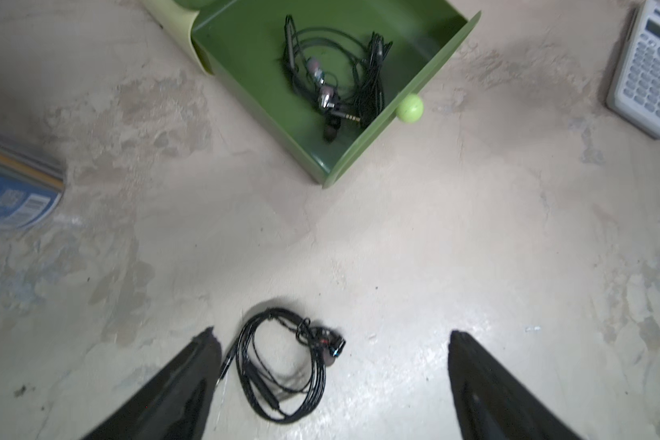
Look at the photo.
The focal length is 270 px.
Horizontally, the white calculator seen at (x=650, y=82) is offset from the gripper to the right.
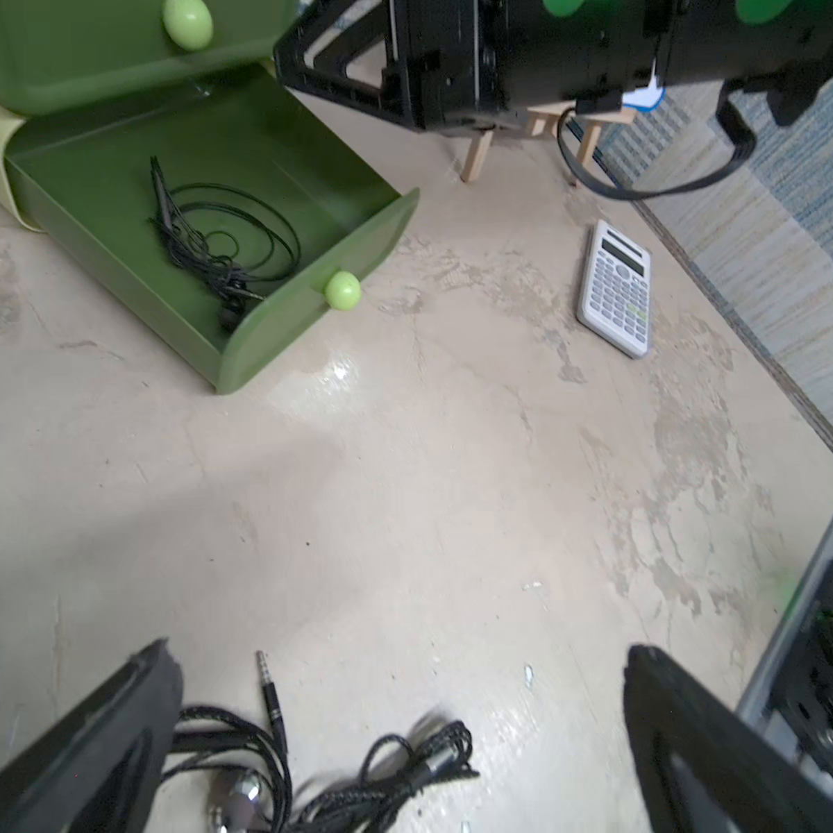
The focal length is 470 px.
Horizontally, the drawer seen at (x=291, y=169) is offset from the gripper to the left.
